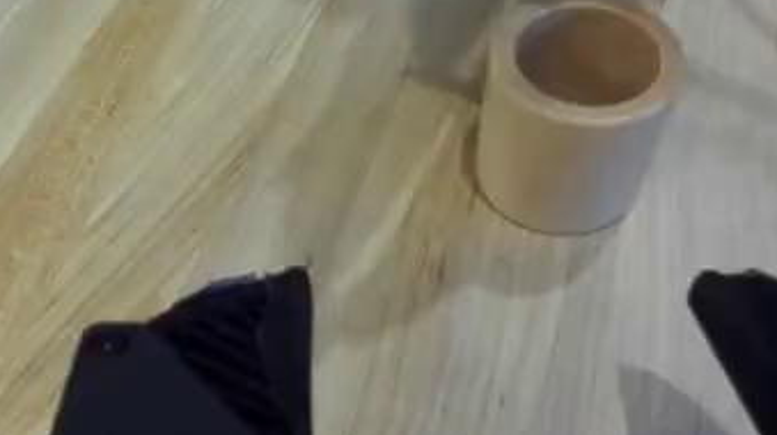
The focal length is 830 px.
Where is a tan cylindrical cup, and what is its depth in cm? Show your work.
Pixel: (583, 51)
Endpoints: (560, 232), (594, 1)
Apparent span = √((594 − 560)² + (232 − 1)²) = 233 px
True span ≈ 7.6 cm
Distance = focal length × true span / apparent span = 830 × 7.6 / 233 = 27.1 cm
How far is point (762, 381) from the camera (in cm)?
17.5
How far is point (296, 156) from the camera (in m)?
0.315
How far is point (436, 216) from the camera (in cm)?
29.5
